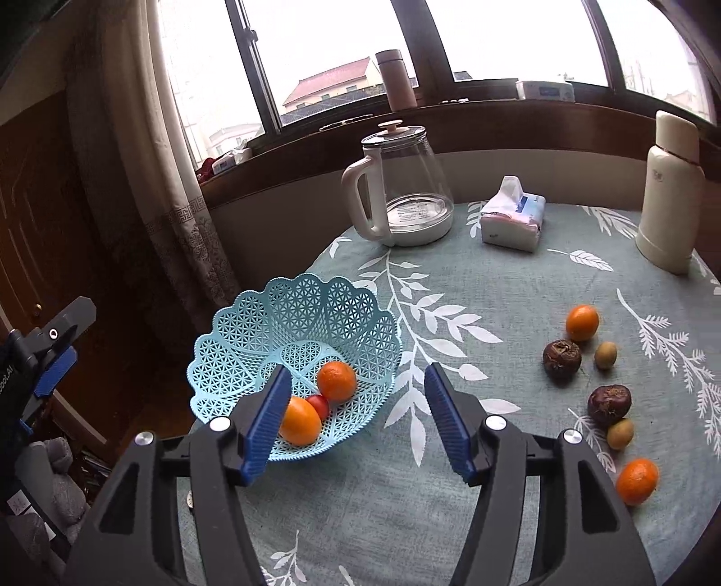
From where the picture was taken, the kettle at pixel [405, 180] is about 41.8 cm away.
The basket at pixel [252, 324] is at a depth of 32.1 cm.
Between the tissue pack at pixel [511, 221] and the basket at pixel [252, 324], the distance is 38.6 cm.
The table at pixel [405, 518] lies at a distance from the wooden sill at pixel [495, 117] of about 68.0 cm.
